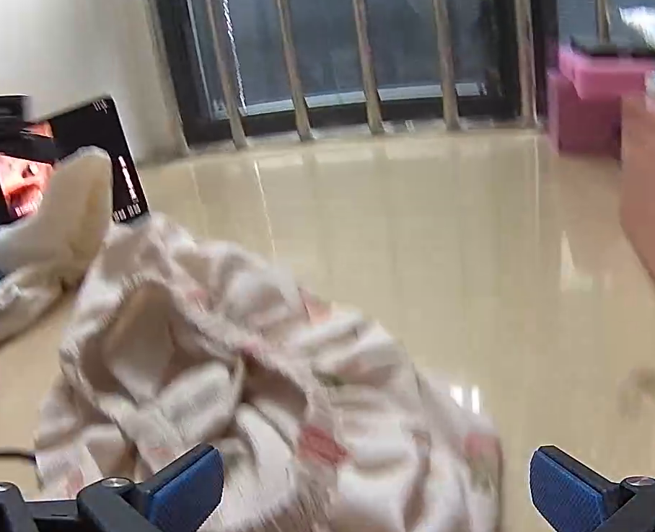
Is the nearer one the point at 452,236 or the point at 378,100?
the point at 452,236

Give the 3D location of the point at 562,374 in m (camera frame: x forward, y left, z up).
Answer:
(0.291, -0.138, -0.062)

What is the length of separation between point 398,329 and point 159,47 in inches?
33.27

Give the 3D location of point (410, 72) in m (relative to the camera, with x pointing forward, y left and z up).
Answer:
(0.885, -0.136, 0.337)

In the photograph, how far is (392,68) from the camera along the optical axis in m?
0.887

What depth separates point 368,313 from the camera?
0.392 metres

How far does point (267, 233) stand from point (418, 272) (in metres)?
0.197

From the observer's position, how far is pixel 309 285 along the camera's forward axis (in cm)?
44.6

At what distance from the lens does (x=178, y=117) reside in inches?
39.98

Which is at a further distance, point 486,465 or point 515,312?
point 515,312

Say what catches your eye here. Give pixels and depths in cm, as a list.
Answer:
- beige table [459,252]: 45.7 cm

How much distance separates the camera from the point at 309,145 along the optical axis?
2.953 ft

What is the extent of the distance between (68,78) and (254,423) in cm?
86.1

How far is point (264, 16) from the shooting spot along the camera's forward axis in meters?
0.899

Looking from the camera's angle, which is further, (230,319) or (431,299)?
(431,299)

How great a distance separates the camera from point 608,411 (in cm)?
25.6

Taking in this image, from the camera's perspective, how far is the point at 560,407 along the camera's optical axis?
26.8 cm

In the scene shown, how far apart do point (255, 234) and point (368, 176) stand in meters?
0.195
